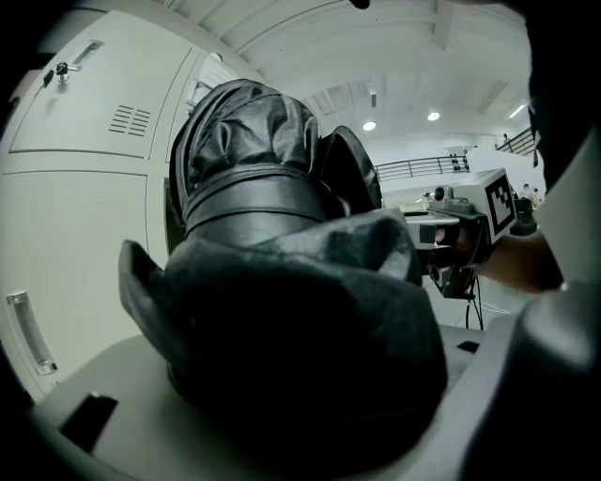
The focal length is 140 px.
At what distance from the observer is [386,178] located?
5149mm

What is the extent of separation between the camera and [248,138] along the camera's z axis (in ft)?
0.36
